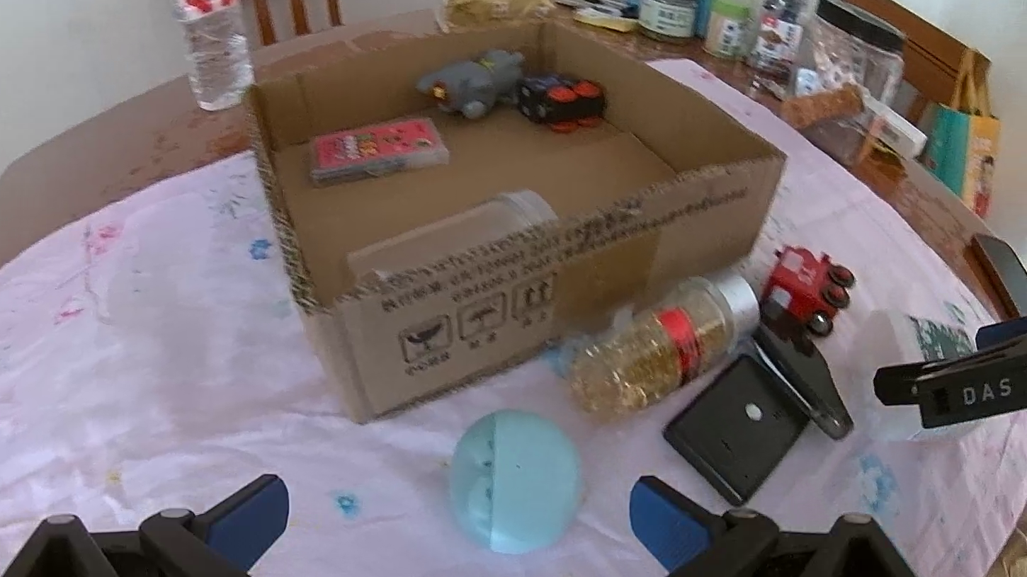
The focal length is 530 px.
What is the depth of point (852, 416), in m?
0.215
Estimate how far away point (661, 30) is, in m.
0.511
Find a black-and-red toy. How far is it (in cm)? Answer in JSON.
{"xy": [562, 100], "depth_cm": 32.6}
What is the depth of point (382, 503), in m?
0.205
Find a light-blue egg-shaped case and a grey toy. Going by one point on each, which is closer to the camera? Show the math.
Light-blue egg-shaped case: pixel (515, 482), depth ≈ 18.7 cm
Grey toy: pixel (473, 82), depth ≈ 32.7 cm
Comparison: 18.7 < 32.7
Closer to the camera: light-blue egg-shaped case
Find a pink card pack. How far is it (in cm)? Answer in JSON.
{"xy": [379, 156], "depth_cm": 31.3}
